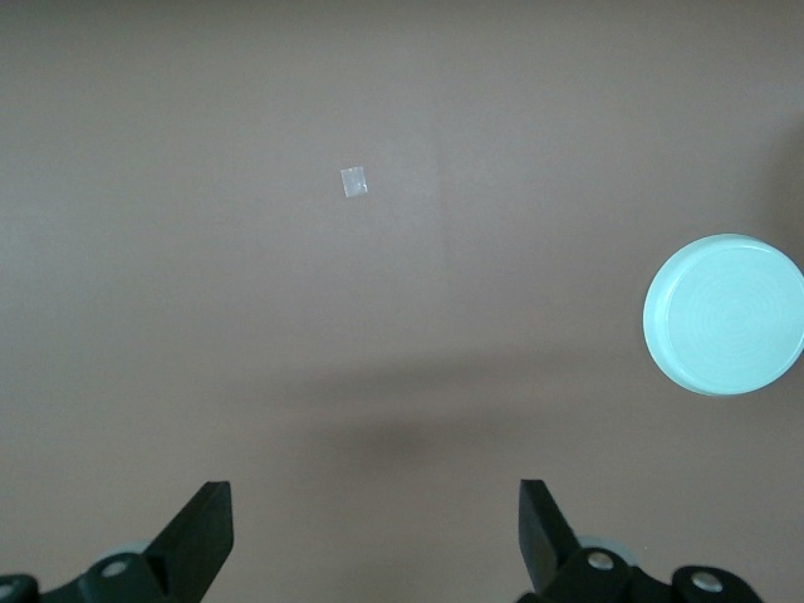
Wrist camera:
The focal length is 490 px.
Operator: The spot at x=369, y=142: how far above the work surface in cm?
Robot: about 0.0 centimeters
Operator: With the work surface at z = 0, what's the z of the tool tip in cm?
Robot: about 38.1 centimeters
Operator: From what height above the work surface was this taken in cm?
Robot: about 53.9 centimeters
